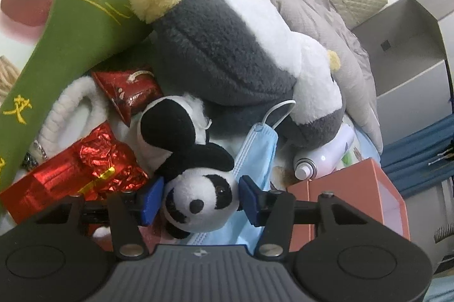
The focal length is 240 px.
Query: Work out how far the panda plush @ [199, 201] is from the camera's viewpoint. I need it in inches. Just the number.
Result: 5.2
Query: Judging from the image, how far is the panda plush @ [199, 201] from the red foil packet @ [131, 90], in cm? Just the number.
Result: 9.5
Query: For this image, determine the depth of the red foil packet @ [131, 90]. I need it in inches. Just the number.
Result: 6.7
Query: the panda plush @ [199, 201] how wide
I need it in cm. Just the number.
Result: 4.8
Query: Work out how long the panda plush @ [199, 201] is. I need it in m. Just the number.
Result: 0.091
